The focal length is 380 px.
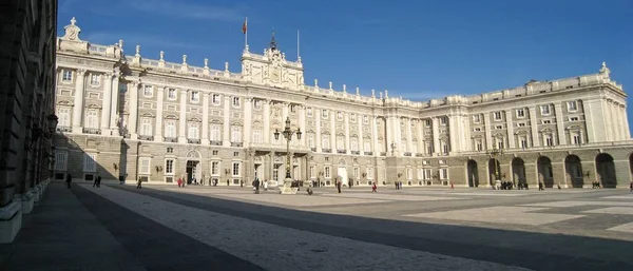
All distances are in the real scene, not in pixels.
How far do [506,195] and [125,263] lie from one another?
31.4 m

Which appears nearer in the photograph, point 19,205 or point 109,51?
point 19,205

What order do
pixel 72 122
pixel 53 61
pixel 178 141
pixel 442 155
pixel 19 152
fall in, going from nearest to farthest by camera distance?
pixel 19 152 → pixel 53 61 → pixel 72 122 → pixel 178 141 → pixel 442 155

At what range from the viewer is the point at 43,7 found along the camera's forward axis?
1361 centimetres

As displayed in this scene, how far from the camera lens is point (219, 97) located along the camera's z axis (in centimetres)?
5947

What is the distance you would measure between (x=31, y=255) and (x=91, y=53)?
1918 inches

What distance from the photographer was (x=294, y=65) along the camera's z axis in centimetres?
6738

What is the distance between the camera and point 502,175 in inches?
2650

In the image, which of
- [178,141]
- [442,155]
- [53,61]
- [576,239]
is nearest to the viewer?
[576,239]

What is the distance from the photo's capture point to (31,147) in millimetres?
14805

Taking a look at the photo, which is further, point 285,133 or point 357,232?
point 285,133

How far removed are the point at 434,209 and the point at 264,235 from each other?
33.1 ft

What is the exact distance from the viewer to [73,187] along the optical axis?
3575cm

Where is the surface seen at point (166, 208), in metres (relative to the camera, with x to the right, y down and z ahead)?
(-6.54, 3.17, 16.70)

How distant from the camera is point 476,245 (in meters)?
8.14

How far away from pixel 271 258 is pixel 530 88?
73.4 m

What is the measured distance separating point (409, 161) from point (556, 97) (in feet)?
90.5

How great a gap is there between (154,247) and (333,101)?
6483cm

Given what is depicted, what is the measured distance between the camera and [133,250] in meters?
7.57

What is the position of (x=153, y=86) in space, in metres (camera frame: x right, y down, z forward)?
(-23.00, -6.85, 54.16)

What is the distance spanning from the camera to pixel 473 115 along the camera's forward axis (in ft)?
249

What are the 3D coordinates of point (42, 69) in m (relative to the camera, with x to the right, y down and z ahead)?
(-13.11, -3.18, 18.38)

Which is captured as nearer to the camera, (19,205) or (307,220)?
(19,205)
